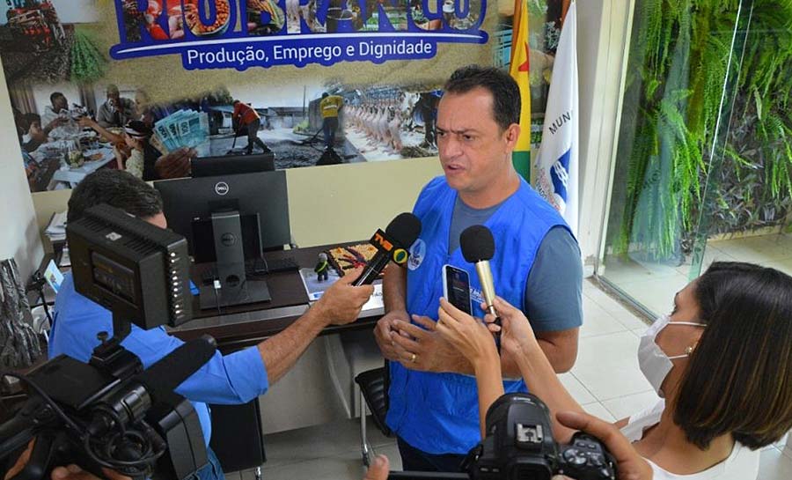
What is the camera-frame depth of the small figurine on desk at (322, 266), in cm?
273.8
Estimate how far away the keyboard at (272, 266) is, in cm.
279.7
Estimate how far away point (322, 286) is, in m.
2.64
